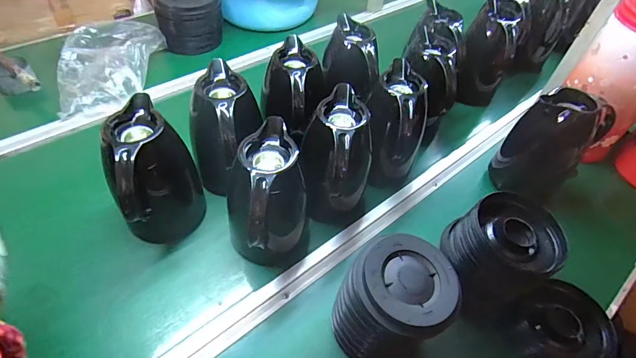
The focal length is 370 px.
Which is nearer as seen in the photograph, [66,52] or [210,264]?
[210,264]

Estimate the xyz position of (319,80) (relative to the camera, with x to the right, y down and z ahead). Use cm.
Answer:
(0.3, -17.7, 66.8)

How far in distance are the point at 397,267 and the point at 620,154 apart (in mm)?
704

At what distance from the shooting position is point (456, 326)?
1.747ft

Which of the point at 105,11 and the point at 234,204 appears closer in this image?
the point at 234,204

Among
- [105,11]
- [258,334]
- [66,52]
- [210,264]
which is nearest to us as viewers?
[258,334]

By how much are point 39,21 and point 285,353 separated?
132.2cm

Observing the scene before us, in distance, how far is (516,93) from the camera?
1.111 m

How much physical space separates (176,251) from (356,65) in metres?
0.457

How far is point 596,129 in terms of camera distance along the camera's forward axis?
636 mm

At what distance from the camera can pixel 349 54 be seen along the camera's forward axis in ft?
2.318

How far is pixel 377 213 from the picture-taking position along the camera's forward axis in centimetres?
67.6

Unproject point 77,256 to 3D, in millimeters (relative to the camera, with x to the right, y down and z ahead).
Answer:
(-365, 118, 567)

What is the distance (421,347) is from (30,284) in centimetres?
57.0

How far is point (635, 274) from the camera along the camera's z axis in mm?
622

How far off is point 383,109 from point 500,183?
293 mm

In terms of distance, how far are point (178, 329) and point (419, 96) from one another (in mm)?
514

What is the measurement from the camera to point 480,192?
28.67 inches

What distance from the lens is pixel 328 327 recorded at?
53.8cm

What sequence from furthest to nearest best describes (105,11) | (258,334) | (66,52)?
(105,11), (66,52), (258,334)

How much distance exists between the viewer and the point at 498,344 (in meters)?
0.526

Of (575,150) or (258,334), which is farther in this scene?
(575,150)

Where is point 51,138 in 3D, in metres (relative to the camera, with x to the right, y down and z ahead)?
(-0.539, -0.082, 0.755)
